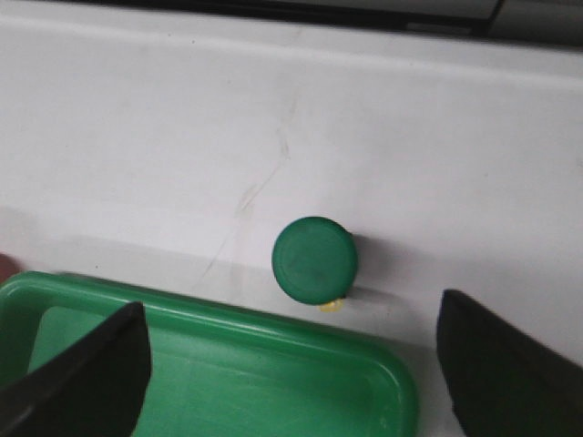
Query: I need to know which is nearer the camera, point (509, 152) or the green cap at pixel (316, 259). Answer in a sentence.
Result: Between point (509, 152) and the green cap at pixel (316, 259), the lens is nearest to the green cap at pixel (316, 259).
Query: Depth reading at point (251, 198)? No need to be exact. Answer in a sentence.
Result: Along the camera's viewing axis, point (251, 198) is 28 centimetres out.
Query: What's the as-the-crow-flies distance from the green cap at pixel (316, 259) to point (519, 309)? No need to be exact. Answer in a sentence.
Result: distance from the green cap at pixel (316, 259) to point (519, 309) is roughly 13 centimetres
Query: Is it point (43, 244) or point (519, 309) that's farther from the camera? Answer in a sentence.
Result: As for point (43, 244) and point (519, 309), the farther away is point (43, 244).
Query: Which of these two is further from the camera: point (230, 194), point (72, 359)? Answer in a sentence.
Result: Of point (230, 194) and point (72, 359), the camera is farther from point (230, 194).
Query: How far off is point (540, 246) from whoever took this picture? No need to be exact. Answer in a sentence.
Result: Relative to the camera, point (540, 246) sits at a depth of 26 centimetres.
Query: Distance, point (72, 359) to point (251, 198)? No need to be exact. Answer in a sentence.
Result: The segment joining point (72, 359) and point (251, 198) has a length of 20 centimetres.
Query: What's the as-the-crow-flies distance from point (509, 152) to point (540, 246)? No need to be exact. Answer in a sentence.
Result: A straight line from point (509, 152) to point (540, 246) would be 6 centimetres long.
